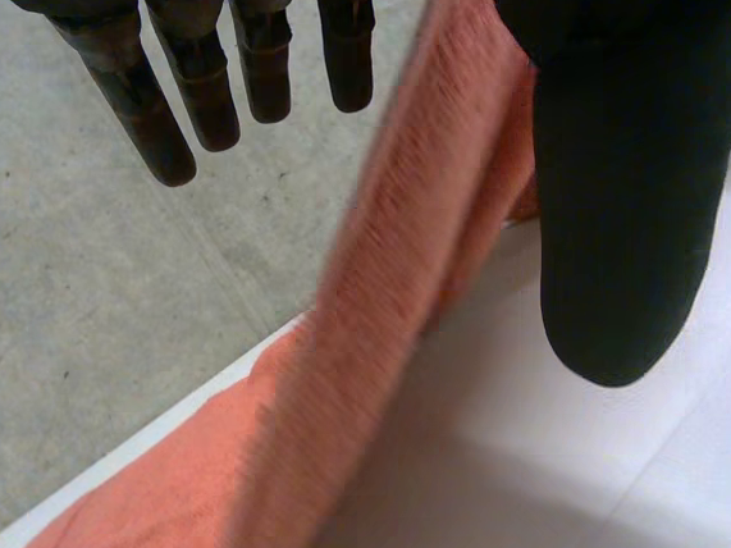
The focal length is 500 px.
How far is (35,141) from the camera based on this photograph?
553 mm

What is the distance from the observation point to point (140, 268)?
0.591 m

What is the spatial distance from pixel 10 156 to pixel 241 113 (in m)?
0.266

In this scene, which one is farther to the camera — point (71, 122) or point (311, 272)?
point (311, 272)

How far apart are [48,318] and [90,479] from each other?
181 millimetres

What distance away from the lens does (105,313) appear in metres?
0.572

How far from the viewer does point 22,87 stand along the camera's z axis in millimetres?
551

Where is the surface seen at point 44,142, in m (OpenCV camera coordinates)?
(-0.362, -0.148, 0.557)

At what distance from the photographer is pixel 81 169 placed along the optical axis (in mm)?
571

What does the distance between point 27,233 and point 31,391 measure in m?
0.172

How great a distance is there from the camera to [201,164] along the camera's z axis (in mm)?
628

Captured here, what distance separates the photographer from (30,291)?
1.778 feet

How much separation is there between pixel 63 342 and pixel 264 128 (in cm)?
35.7

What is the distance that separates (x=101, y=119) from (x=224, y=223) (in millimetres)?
184

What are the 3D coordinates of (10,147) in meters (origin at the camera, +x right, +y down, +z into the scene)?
(-0.390, -0.139, 0.543)

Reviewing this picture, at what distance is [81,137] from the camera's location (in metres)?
0.573

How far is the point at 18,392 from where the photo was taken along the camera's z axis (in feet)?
1.744

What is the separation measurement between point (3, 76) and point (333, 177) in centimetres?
39.9

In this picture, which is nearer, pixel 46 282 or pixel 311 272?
pixel 46 282

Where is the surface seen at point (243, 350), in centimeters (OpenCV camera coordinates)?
(-15.4, 9.7, 63.6)
